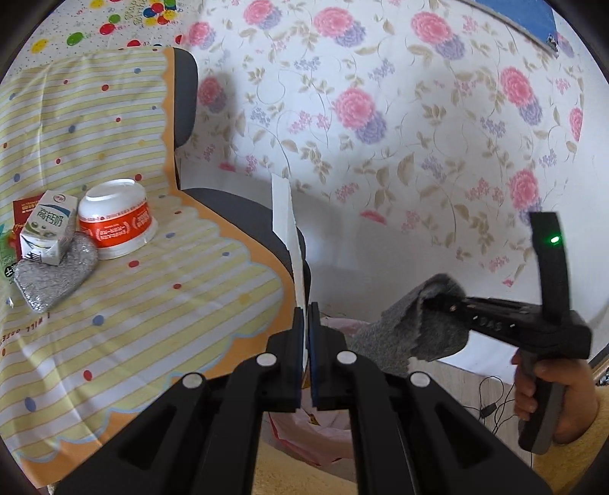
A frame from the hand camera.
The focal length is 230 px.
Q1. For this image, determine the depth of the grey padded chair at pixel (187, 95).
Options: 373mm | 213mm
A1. 373mm

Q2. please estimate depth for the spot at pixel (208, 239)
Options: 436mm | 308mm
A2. 308mm

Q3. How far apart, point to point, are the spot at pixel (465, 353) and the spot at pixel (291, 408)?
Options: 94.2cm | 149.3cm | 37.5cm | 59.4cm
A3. 94.2cm

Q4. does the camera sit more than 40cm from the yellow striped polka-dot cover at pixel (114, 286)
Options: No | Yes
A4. No

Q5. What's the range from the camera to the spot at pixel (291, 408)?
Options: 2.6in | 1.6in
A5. 2.6in

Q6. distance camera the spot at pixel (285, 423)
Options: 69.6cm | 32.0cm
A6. 32.0cm

